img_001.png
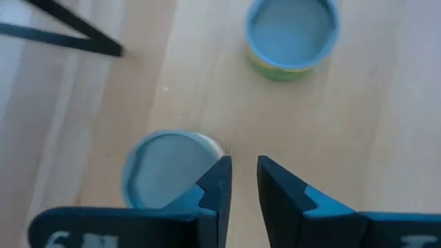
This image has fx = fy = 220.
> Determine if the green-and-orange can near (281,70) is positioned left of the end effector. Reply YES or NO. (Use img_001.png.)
NO
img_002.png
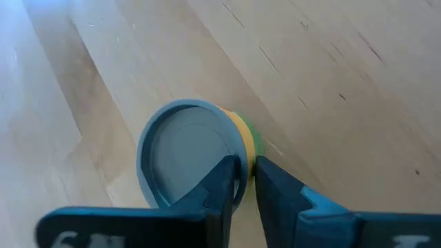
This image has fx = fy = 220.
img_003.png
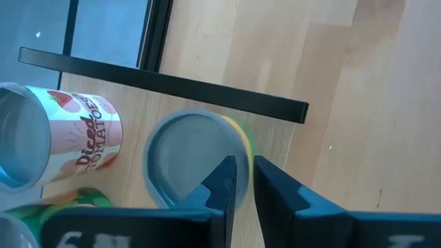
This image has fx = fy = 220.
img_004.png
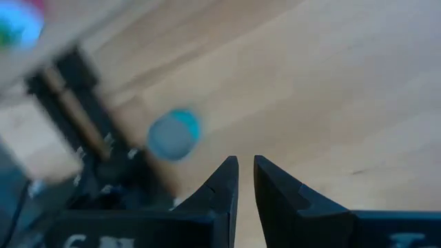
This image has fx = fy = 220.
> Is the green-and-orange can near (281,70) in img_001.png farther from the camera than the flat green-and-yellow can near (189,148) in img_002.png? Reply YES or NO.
YES
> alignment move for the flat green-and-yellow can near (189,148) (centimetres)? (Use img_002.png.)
2.7 cm to the left and 0.5 cm up
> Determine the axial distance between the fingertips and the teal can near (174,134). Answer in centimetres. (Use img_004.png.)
around 17.8 cm
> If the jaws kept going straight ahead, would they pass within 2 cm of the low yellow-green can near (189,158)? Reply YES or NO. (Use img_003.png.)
NO
